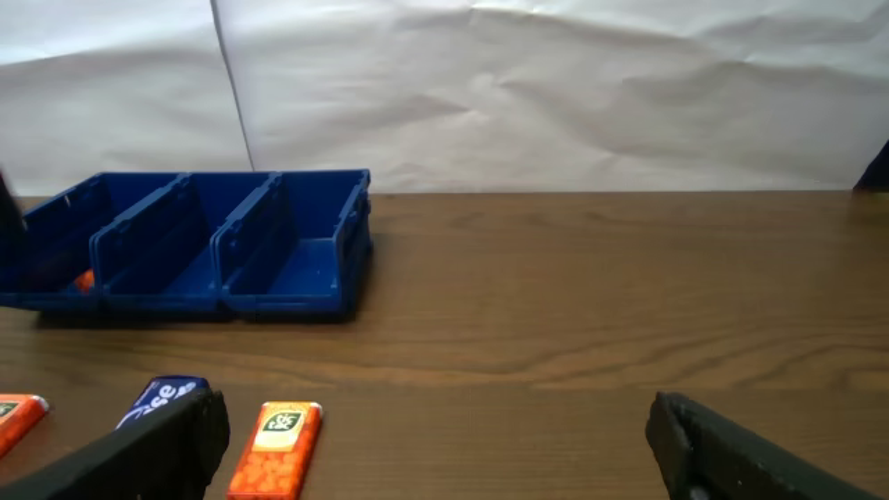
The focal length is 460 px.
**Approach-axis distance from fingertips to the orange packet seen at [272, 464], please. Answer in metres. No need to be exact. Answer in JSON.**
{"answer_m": 0.09}

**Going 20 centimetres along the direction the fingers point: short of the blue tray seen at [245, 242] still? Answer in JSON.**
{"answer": true}

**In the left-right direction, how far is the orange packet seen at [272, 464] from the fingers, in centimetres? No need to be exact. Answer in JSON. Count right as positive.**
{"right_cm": -10}

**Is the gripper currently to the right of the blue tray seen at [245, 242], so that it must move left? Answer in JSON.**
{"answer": true}

